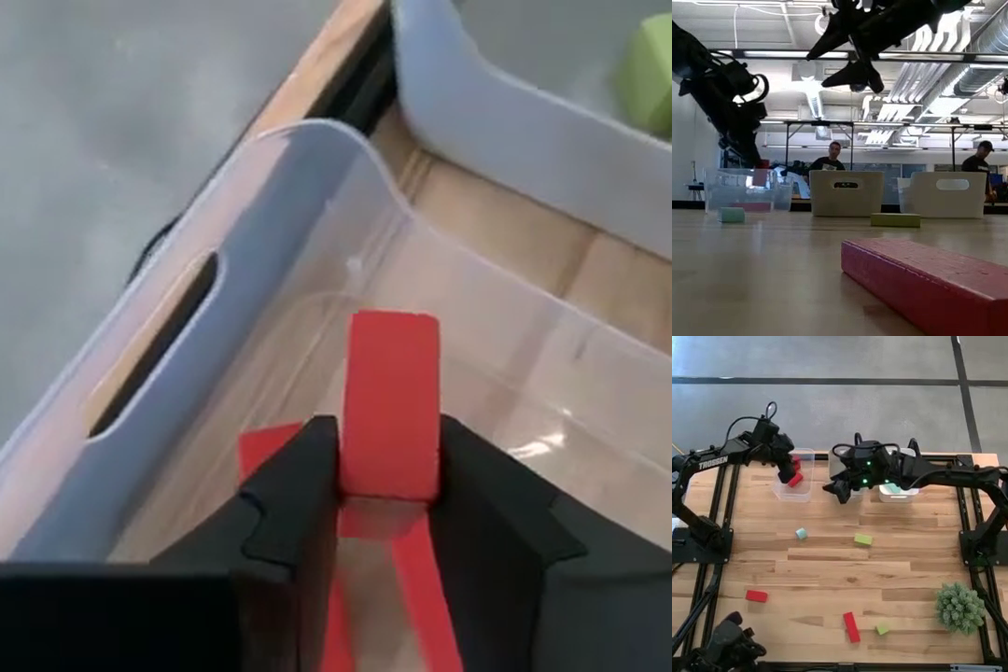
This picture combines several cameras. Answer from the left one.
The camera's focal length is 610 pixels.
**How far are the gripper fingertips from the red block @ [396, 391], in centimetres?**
2 centimetres

